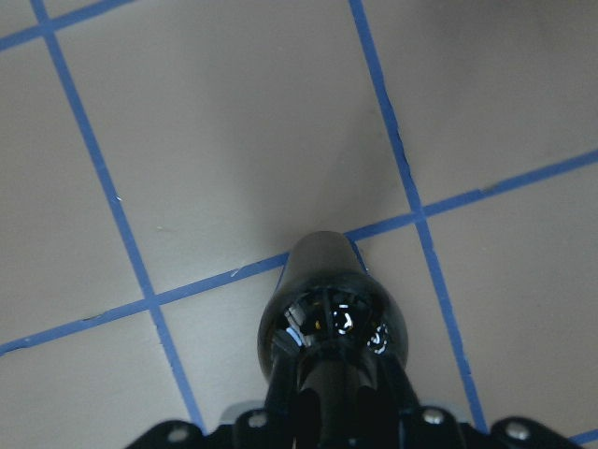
Depth to the surface at (544, 148), please. No need to be exact. -> I'd say 356 millimetres.
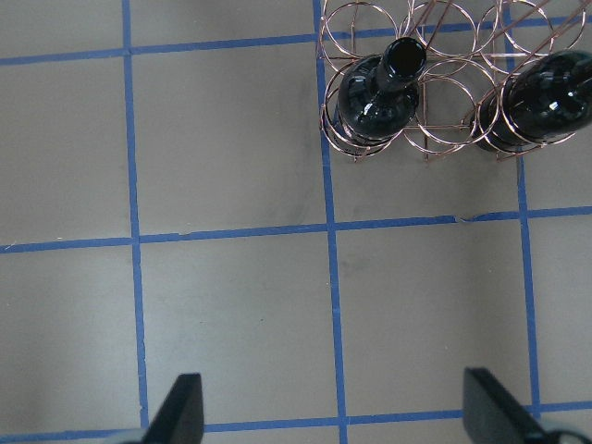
Depth to the surface at (399, 260), please. No need to be exact. -> I'd say 528 millimetres.
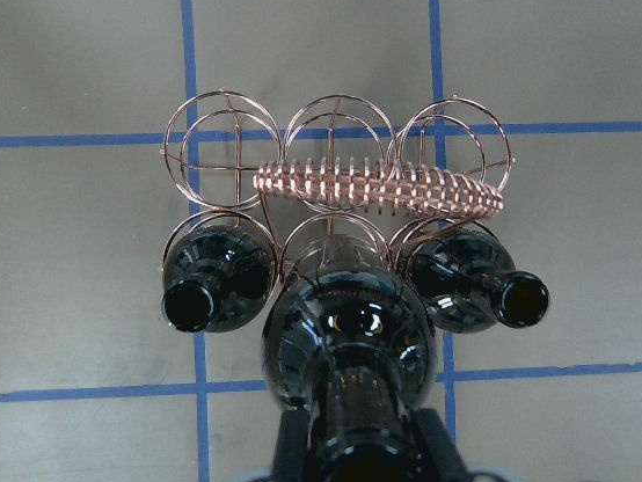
Depth to the surface at (480, 33), please. No need to be exact. -> I'd say 518 millimetres.
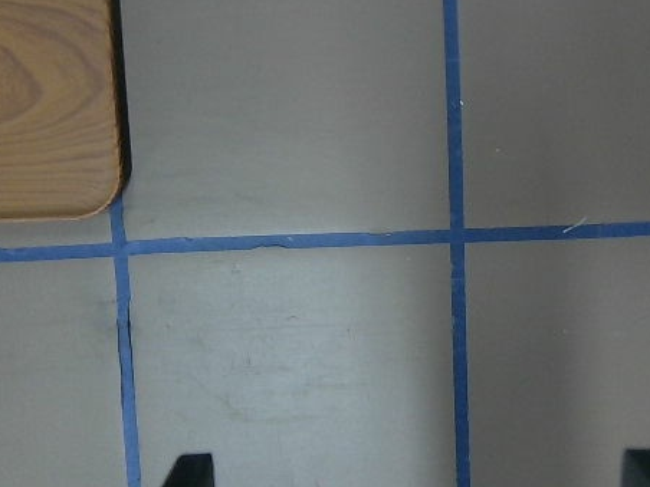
Depth to the surface at (315, 348), please. No need to be exact. -> I'd say 482 millimetres.
